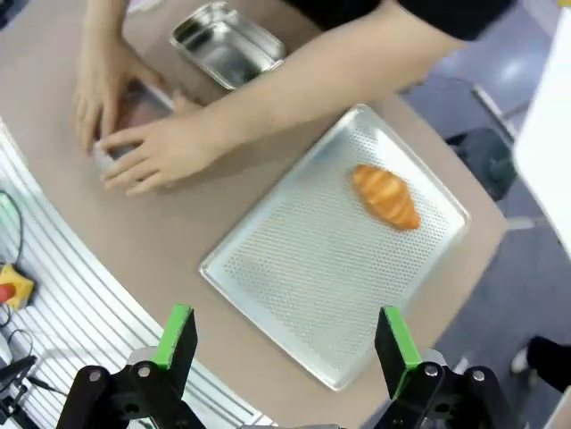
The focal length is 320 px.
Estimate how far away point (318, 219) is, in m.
0.523
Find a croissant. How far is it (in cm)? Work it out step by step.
Position in the image: (385, 196)
Edge pixels: (369, 165), (404, 229)
Size in the image = √((404 - 369)² + (229 - 165)²) = 73 px
Physical size ≈ 12.1 cm
Distance = focal length · physical size / size in the image = 320 · 12.1 / 73 = 53.0 cm
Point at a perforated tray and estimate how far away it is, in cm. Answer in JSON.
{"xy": [308, 265], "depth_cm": 51.2}
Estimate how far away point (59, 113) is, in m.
0.477
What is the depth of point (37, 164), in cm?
46.3
